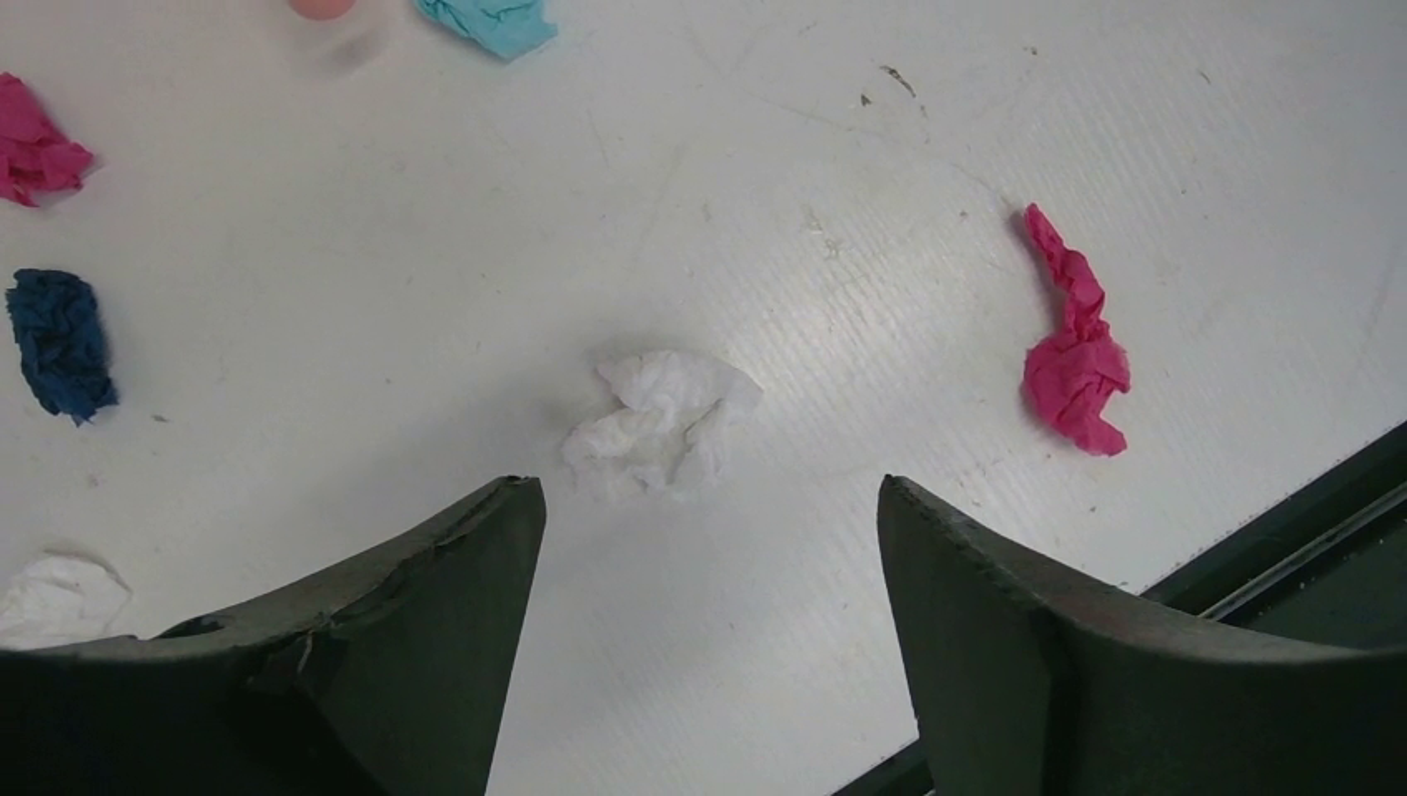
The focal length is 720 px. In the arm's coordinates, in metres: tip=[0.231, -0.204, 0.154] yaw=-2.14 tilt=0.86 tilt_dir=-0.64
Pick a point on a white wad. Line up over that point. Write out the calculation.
White wad: pixel (662, 423)
Spot straight below the gripper: (681, 446)
Gap right in the image ≈ -0.008 m
Gap up in the image ≈ 0.009 m
Image right, in the arm's axes = (cos(yaw), sin(yaw)) = (cos(-2.14), sin(-2.14)) = (-0.539, -0.842)
Image up, in the arm's axes = (-sin(yaw), cos(yaw)) = (0.842, -0.539)
Move = gap right · image right + gap up · image up = -0.008 · (-0.539, -0.842) + 0.009 · (0.842, -0.539) = (0.012, 0.002) m
Goal = tip + move = (0.231, -0.204) + (0.012, 0.002) = (0.243, -0.202) m
Length of the move = √(0.012² + 0.002²) = 0.012 m
Lined up already (within 0.02 m)? 0.012 < 0.02, so yes
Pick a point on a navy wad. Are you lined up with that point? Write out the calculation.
Navy wad: pixel (58, 344)
Spot straight below the gripper: (681, 446)
Gap right in the image ≈ -0.233 m
Gap up in the image ≈ 0.040 m
Image right, in the arm's axes = (cos(yaw), sin(yaw)) = (cos(-2.14), sin(-2.14)) = (-0.539, -0.842)
Image up, in the arm's axes = (-sin(yaw), cos(yaw)) = (0.842, -0.539)
Move = gap right · image right + gap up · image up = -0.233 · (-0.539, -0.842) + 0.040 · (0.842, -0.539) = (0.159, 0.175) m
Goal = tip + move = (0.231, -0.204) + (0.159, 0.175) = (0.390, -0.029) m
Length of the move = √(0.159² + 0.175²) = 0.236 m
Lined up (within 0.02 m)? 0.236 ≥ 0.02, so no
